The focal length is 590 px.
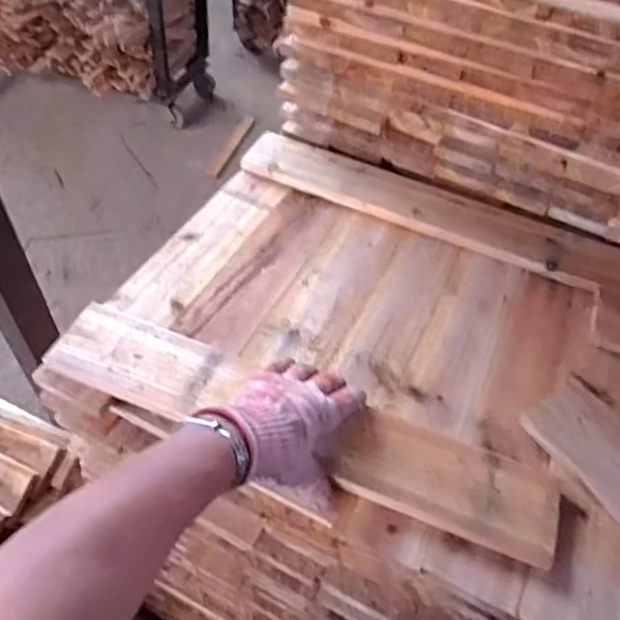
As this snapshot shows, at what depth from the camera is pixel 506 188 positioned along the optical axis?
798 millimetres

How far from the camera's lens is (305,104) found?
2.749 feet

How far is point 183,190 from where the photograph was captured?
2.49 metres

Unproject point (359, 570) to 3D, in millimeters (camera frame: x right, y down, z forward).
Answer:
(51, 260, 612)

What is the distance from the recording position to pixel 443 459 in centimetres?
55.0

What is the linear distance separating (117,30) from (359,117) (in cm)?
198.6

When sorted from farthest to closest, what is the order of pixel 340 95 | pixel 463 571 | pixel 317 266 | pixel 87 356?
pixel 340 95
pixel 317 266
pixel 87 356
pixel 463 571

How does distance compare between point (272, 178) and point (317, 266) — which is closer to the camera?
point (317, 266)

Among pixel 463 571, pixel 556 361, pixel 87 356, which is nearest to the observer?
pixel 463 571

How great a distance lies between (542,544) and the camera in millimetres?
508

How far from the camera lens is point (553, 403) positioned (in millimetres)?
600

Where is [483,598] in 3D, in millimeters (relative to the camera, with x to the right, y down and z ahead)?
(143, 234, 495)

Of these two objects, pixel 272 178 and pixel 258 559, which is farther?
pixel 272 178

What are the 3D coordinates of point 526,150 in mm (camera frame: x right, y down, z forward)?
(279, -205, 737)

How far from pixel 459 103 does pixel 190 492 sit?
1.917 ft

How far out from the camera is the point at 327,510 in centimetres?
52.6

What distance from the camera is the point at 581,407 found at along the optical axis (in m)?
0.60

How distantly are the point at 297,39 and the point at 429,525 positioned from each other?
61.9 centimetres

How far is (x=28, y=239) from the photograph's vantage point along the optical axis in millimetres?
2282

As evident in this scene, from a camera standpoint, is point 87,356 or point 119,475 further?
point 87,356

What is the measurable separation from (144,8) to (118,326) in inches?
86.45

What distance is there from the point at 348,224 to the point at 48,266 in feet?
5.80

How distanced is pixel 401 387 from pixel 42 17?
2.59 m
